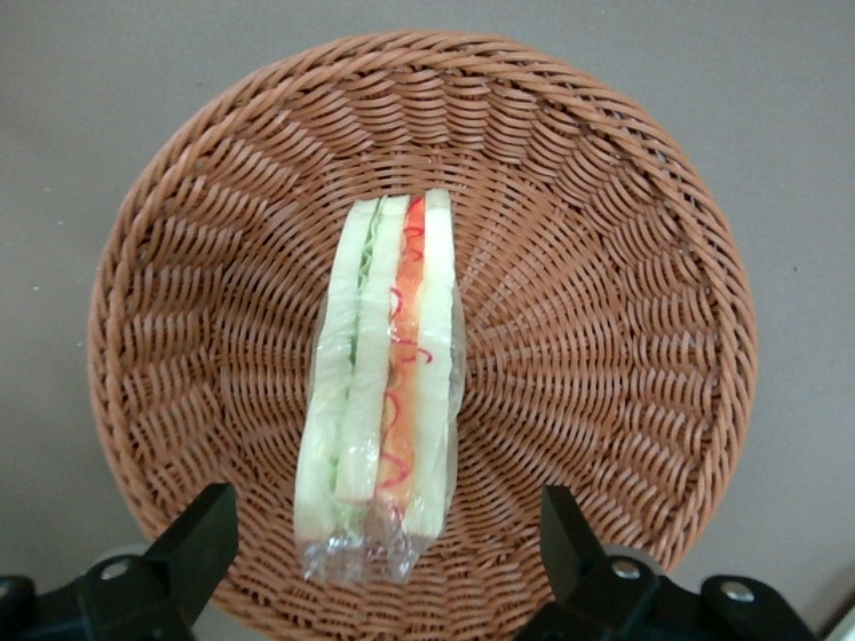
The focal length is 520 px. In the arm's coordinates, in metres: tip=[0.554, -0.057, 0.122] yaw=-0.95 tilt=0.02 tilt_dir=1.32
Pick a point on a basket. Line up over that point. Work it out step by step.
Basket: pixel (601, 307)
Going straight down, the gripper lands at: (392, 493)
Error right in the image ≈ 0.098 m
Error up in the image ≈ 0.044 m
Image right, in the arm's axes = (cos(yaw), sin(yaw)) = (cos(-0.95), sin(-0.95)) = (0.582, -0.813)
Image up, in the arm's axes = (-sin(yaw), cos(yaw)) = (0.813, 0.582)
Move = error right · image right + error up · image up = 0.098 · (0.582, -0.813) + 0.044 · (0.813, 0.582) = (0.093, -0.054) m
New position = tip + move = (0.554, -0.057) + (0.093, -0.054) = (0.647, -0.111) m
Distance to move = √(0.093² + (-0.054)²) = 0.108 m
Already lined up (within 0.02 m)? 0.108 ≥ 0.02, so no
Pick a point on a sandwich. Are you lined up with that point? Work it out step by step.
Sandwich: pixel (384, 387)
Going straight down, the gripper lands at: (392, 493)
Error right in the image ≈ -0.004 m
Error up in the image ≈ 0.029 m
Image right, in the arm's axes = (cos(yaw), sin(yaw)) = (cos(-0.95), sin(-0.95)) = (0.582, -0.813)
Image up, in the arm's axes = (-sin(yaw), cos(yaw)) = (0.813, 0.582)
Move = error right · image right + error up · image up = -0.004 · (0.582, -0.813) + 0.029 · (0.813, 0.582) = (0.021, 0.020) m
New position = tip + move = (0.554, -0.057) + (0.021, 0.020) = (0.575, -0.037) m
Distance to move = √(0.021² + 0.020²) = 0.029 m
Lined up (within 0.02 m)? 0.029 ≥ 0.02, so no
